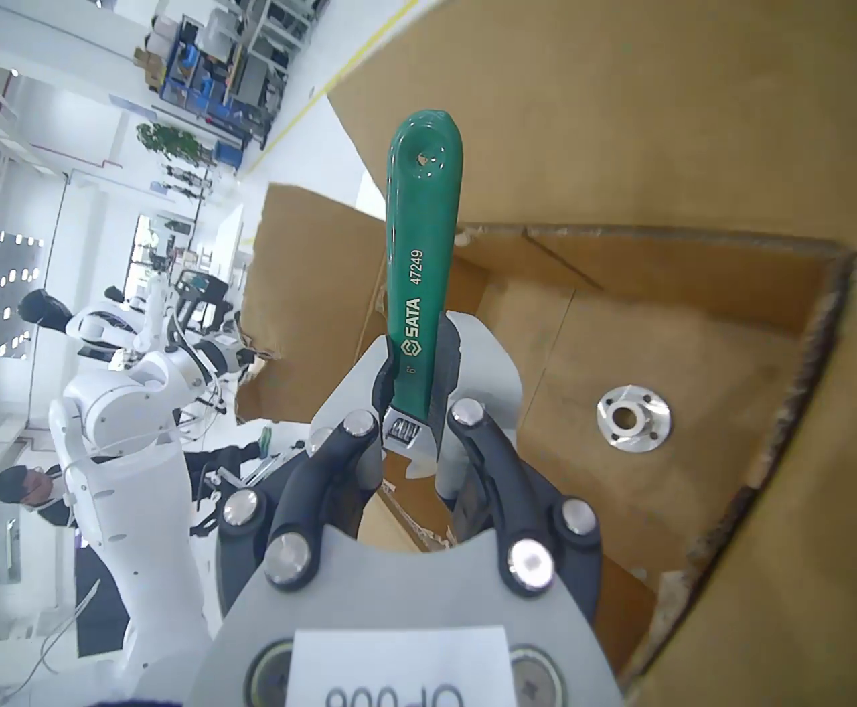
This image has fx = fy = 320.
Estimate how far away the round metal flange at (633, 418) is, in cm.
26.3
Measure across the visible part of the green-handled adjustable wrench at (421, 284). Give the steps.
Actual size ≈ 2.1 cm
Endpoints: (387, 282), (446, 287)
Size in pixels = √((446 - 387)² + (287 - 282)²) = 59 px
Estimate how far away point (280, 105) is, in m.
4.444
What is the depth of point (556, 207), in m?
0.171
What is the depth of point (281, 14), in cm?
367.3
